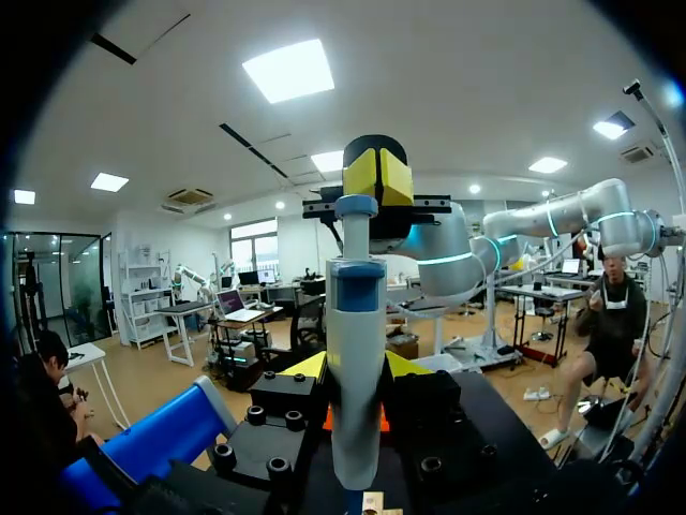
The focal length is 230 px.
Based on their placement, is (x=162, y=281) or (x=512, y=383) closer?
(x=512, y=383)

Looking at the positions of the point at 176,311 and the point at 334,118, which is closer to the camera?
the point at 334,118

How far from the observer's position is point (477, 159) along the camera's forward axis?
2.92 m

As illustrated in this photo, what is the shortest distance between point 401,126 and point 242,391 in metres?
3.27

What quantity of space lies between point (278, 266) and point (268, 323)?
1.60 metres

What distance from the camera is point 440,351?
188.6 centimetres

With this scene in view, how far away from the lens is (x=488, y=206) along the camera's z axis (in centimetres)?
511.6

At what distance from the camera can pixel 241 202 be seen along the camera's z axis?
384.3 cm

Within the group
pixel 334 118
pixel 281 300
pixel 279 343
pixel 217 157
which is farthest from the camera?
pixel 281 300

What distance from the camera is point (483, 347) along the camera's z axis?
2.16 meters

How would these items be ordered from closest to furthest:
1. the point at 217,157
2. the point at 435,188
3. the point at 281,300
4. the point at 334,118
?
the point at 334,118 < the point at 217,157 < the point at 435,188 < the point at 281,300

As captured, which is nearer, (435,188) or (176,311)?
(176,311)

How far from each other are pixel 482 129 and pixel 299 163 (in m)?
2.50

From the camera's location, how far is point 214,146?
6.450ft

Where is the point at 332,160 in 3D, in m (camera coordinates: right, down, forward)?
(-0.289, -1.484, 2.879)

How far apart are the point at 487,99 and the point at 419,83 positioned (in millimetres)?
734

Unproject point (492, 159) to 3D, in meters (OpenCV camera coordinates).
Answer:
(2.195, -1.725, 2.813)

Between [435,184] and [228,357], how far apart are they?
4.40m

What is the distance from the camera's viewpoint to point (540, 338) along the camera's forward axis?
216.9 cm

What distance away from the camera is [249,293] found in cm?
522.2

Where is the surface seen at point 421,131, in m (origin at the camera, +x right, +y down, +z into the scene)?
(0.810, -1.633, 2.277)

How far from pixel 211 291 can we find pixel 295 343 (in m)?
1.57

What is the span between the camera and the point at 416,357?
87.90 inches
